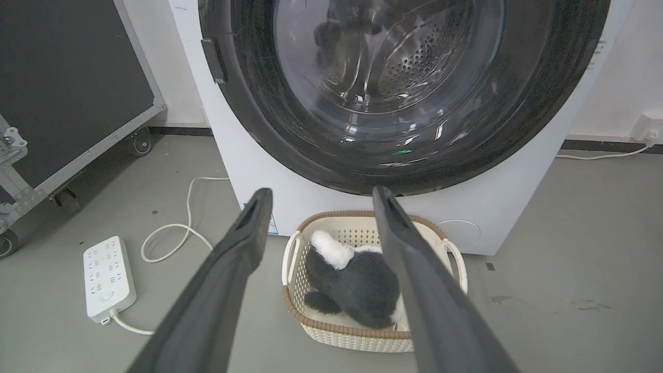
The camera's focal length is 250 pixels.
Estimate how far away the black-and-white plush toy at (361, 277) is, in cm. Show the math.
Real size ≈ 13.5 cm
Edge pixels: (350, 316), (370, 246)
Size in pixels = √((370 - 350)² + (316 - 246)²) = 73 px
Depth = focal length · real size / size in pixels = 250 · 13.5 / 73 = 46.2 cm
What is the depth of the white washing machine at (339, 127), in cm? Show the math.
Real size ≈ 59.8 cm
Edge pixels: (211, 127), (570, 127)
Size in pixels = 570 - 211 = 359 px
Depth = focal length · real size / size in pixels = 250 · 59.8 / 359 = 41.6 cm
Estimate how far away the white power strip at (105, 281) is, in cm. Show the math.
Real size ≈ 11.4 cm
Edge pixels: (85, 286), (131, 275)
Size in pixels = √((131 - 85)² + (286 - 275)²) = 47 px
Depth = focal length · real size / size in pixels = 250 · 11.4 / 47 = 60.6 cm
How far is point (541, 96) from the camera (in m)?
0.308
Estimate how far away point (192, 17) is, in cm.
35.9
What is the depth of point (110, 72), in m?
0.854
